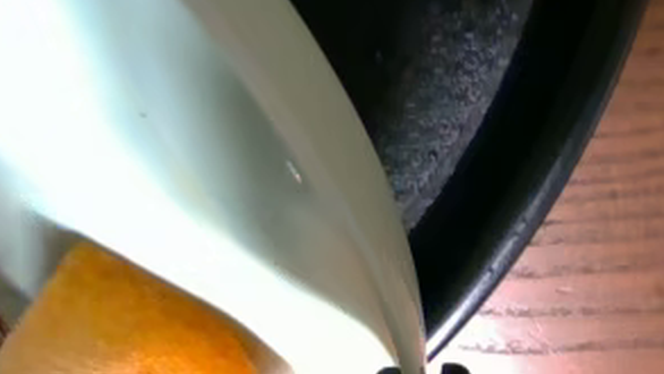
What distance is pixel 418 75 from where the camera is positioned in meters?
0.153

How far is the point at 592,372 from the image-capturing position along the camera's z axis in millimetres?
171

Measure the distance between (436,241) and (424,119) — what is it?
2.6 cm

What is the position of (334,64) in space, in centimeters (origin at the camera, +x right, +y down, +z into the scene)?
(0.1, -2.6, 15.4)

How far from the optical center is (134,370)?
0.391 feet

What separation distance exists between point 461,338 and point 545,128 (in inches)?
2.30

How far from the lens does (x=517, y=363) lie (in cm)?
17.3

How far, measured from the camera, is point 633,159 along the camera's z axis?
15.4 cm

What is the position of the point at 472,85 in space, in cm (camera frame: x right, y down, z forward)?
(3.0, -2.1, 15.2)

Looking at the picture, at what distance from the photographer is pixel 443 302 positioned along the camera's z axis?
5.88 inches

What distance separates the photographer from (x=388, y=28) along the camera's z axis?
5.92 inches

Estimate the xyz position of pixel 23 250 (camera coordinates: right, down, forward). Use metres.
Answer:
(-0.054, 0.011, 0.137)

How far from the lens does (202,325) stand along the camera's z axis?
0.395 ft

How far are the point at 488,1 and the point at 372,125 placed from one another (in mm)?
35

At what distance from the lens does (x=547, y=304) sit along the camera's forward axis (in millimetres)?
167
